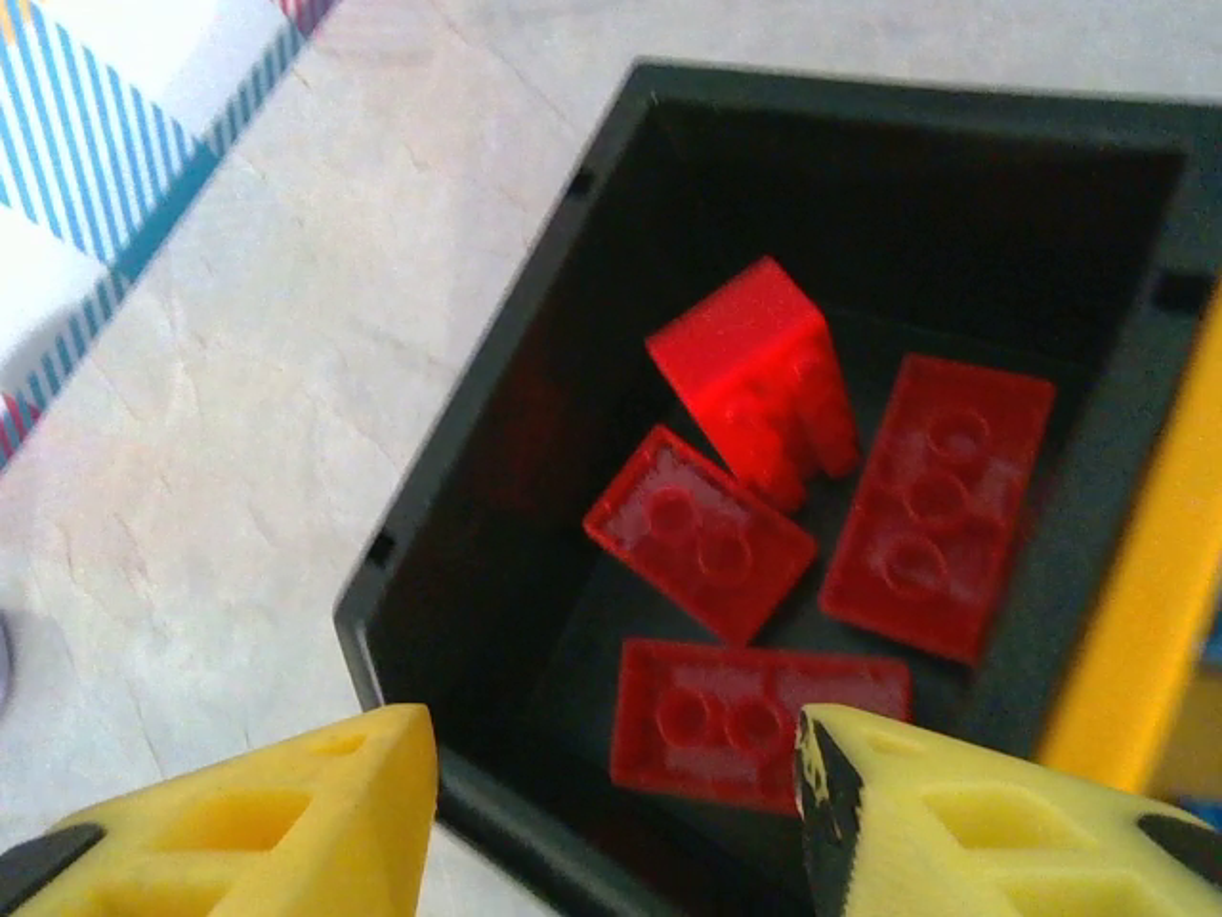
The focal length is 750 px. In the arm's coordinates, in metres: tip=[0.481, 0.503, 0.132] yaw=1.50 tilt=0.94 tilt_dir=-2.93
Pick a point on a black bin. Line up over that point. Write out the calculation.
Black bin: at (1024, 234)
Going straight down, the gripper lands at: (747, 768)
Offset right in the image ~ 0.071 m
Offset up in the image ~ 0.096 m
Image right, in the arm's axes = (cos(yaw), sin(yaw)) = (cos(1.50), sin(1.50)) = (0.071, 0.997)
Image up, in the arm's axes = (-sin(yaw), cos(yaw)) = (-0.997, 0.071)
Move = offset right * image right + offset up * image up = 0.071 * (0.071, 0.997) + 0.096 * (-0.997, 0.071) = (-0.091, 0.078) m
Goal = tip + move = (0.481, 0.503) + (-0.091, 0.078) = (0.390, 0.581) m
Distance to move = sqrt((-0.091)**2 + 0.078**2) = 0.120 m
Already lined up (within 0.02 m)? 0.120 >= 0.02, so no
